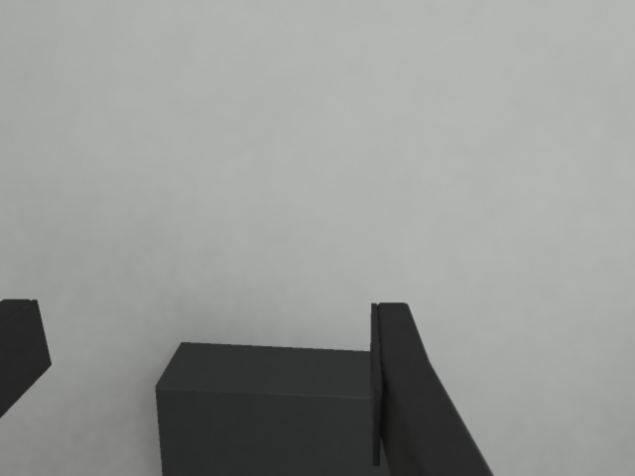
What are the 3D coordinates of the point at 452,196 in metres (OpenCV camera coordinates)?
(0.062, -0.019, 0.240)

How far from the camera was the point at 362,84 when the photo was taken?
0.741ft

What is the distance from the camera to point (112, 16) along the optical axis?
0.224 m

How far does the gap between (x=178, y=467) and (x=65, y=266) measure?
10.9cm

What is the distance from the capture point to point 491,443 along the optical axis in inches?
11.18

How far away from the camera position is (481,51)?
0.715 feet

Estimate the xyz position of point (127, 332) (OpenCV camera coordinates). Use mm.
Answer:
(-95, 48, 274)

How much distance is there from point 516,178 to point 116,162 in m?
0.180

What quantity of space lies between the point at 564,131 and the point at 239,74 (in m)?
0.143

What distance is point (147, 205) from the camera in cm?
25.1

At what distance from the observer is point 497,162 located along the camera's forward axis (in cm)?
23.3

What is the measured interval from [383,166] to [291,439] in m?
0.131

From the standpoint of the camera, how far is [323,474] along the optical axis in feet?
0.813

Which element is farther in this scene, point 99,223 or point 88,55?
point 99,223

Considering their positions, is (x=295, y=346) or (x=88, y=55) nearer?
(x=88, y=55)

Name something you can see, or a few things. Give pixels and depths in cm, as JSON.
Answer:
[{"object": "box", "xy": [266, 412], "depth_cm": 23.8}]

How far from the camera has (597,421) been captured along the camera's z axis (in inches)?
10.84
